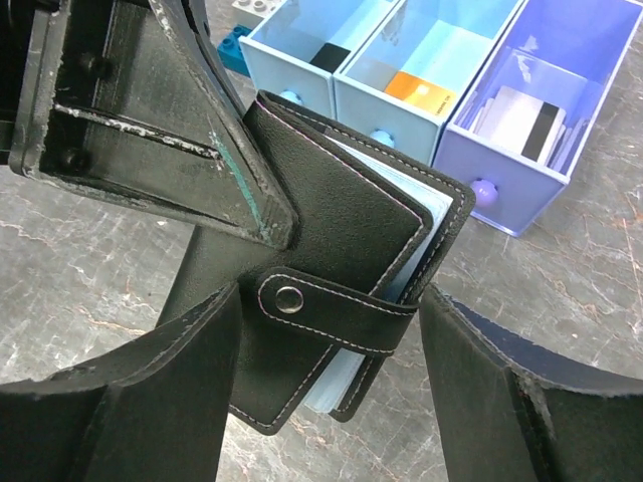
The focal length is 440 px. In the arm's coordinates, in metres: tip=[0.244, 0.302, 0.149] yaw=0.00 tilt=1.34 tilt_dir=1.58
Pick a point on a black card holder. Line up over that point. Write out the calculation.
Black card holder: pixel (317, 311)
Where the gripper would land: (330, 291)
Offset right in the picture ≈ -0.004 m
Offset up in the picture ≈ -0.008 m
Picture right, in the arm's axes = (cos(yaw), sin(yaw)) = (cos(0.00), sin(0.00)) = (1.000, 0.000)
Picture up, in the arm's axes = (-sin(yaw), cos(yaw)) = (0.000, 1.000)
Move = offset right * picture right + offset up * picture up = -0.004 * (1.000, 0.000) + (-0.008) * (0.000, 1.000) = (-0.004, -0.008) m
New position = tip + move = (0.244, 0.302) + (-0.004, -0.008) = (0.240, 0.294) m
Length of the move = sqrt((-0.004)^2 + (-0.008)^2) = 0.009 m
Already lined up (within 0.02 m)? 0.009 < 0.02, so yes
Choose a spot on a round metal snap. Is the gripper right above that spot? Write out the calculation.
Round metal snap: pixel (288, 295)
Where the gripper would land: (330, 291)
Offset right in the picture ≈ -0.013 m
Offset up in the picture ≈ -0.004 m
Picture right, in the arm's axes = (cos(yaw), sin(yaw)) = (cos(0.00), sin(0.00)) = (1.000, 0.000)
Picture up, in the arm's axes = (-sin(yaw), cos(yaw)) = (0.000, 1.000)
Move = offset right * picture right + offset up * picture up = -0.013 * (1.000, 0.000) + (-0.004) * (0.000, 1.000) = (-0.013, -0.004) m
New position = tip + move = (0.244, 0.302) + (-0.013, -0.004) = (0.231, 0.298) m
Length of the move = sqrt((-0.013)^2 + (-0.004)^2) = 0.014 m
Lined up (within 0.02 m)? 0.014 < 0.02, so yes
